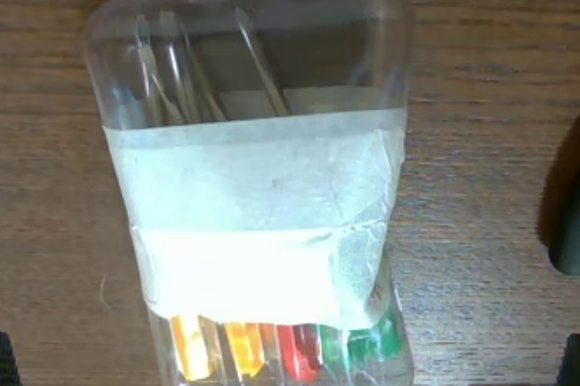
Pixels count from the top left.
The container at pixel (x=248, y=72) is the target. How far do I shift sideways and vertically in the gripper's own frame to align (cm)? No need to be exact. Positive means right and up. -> [-1, 4]
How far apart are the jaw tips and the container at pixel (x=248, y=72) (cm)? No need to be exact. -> 6
